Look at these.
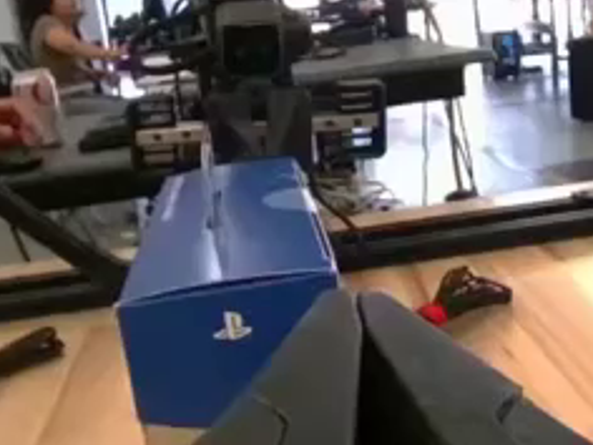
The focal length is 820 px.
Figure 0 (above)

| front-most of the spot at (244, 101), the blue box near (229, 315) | The blue box near (229, 315). |
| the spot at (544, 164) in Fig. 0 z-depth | 403.7cm. |
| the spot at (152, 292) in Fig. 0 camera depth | 23.6cm. |
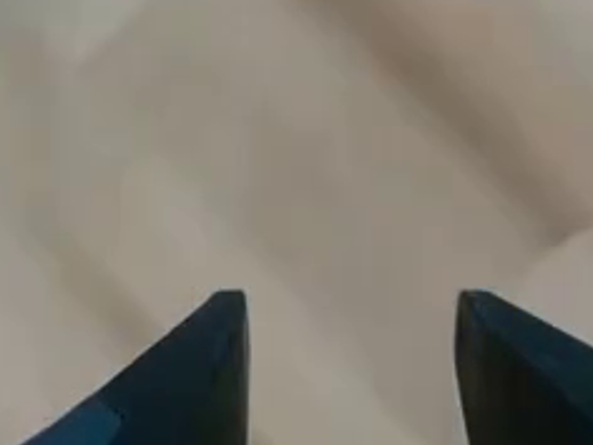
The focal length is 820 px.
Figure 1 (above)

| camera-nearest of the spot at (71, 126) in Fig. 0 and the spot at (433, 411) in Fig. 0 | The spot at (433, 411) in Fig. 0. |
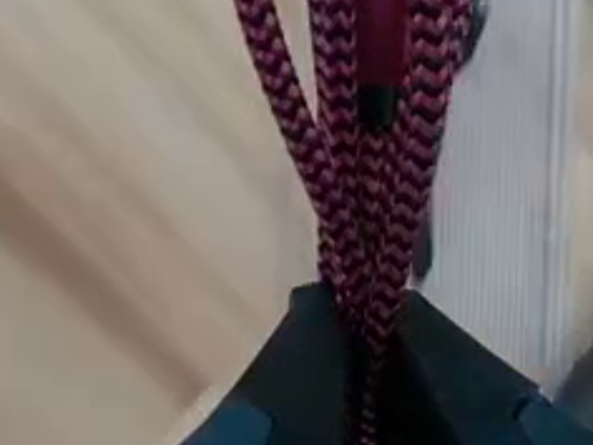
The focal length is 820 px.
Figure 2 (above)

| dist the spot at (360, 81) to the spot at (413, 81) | 0.7cm. |
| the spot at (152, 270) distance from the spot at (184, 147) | 4.7cm. |
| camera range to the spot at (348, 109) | 9.2cm. |
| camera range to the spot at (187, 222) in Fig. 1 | 28.6cm. |
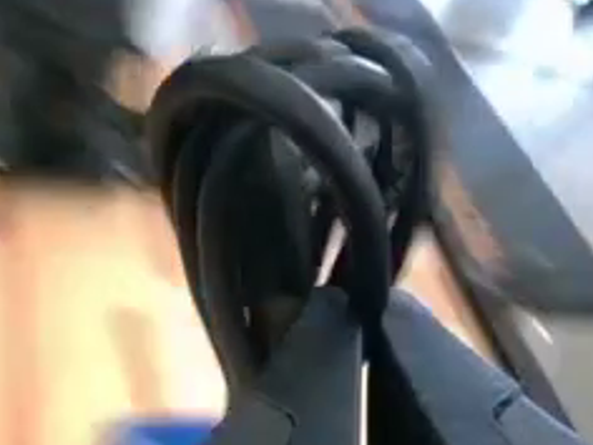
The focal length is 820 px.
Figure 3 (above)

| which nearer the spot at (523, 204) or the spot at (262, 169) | The spot at (262, 169). |
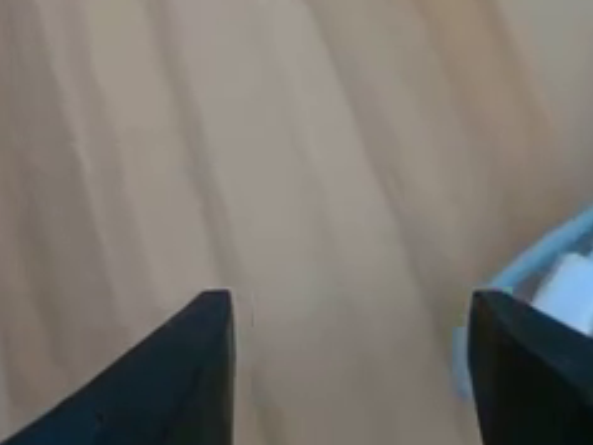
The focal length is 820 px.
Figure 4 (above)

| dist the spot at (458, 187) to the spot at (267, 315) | 4.5cm. |
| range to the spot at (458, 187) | 15.9cm. |
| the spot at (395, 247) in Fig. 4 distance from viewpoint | 16.0cm. |
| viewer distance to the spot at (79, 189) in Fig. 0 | 113.1cm. |
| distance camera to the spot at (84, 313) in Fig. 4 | 16.8cm. |
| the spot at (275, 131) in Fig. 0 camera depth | 51.5cm. |
